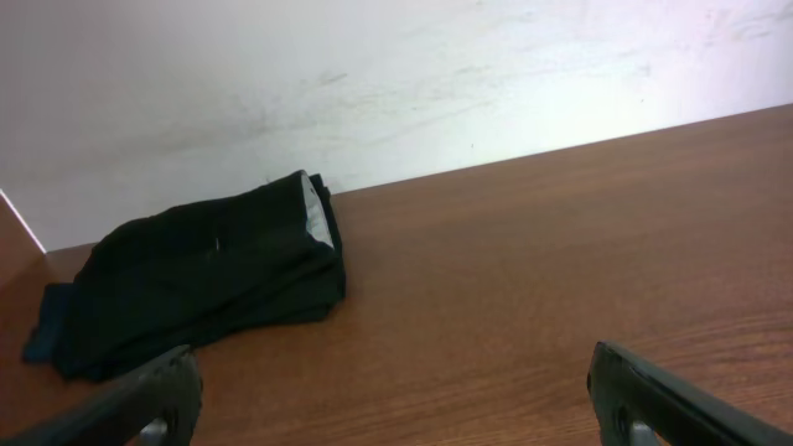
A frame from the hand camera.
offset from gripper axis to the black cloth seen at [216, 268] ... 18.3 cm left / 14.5 cm down
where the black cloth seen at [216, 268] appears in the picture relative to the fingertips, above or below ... above
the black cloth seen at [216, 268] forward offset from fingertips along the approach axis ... 27.1 cm
